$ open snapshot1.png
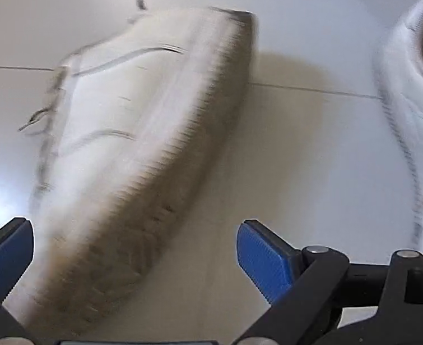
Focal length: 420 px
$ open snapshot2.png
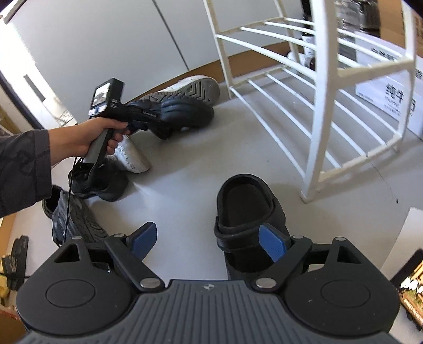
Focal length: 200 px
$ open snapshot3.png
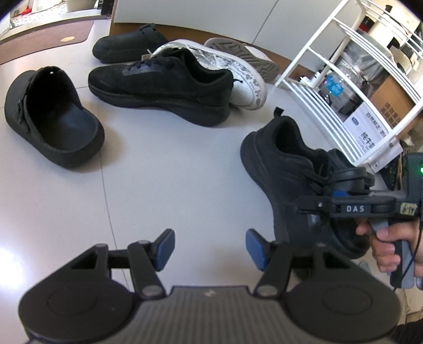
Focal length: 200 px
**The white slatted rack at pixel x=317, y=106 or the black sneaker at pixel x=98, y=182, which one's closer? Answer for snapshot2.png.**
white slatted rack

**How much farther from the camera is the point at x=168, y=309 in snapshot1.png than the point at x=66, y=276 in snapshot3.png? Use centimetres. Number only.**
25.4

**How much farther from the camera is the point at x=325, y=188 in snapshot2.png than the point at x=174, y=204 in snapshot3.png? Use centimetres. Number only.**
4.3

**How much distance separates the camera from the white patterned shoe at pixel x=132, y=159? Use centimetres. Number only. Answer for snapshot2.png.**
43.6

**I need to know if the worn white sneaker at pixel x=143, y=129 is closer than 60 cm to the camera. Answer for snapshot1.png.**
Yes

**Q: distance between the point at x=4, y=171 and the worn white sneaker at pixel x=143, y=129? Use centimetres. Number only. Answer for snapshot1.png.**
18.5

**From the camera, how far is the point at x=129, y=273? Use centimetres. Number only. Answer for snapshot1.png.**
29.2

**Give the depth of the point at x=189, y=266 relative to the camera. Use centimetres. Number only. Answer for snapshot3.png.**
23.2

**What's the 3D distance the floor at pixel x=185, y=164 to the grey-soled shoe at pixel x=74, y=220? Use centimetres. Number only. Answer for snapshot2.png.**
29.4

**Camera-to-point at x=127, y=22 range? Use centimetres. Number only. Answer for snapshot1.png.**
40.9

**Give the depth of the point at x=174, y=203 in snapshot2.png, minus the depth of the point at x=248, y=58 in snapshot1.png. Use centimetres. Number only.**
10.5

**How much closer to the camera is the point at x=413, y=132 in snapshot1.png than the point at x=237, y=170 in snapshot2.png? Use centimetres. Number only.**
11.7

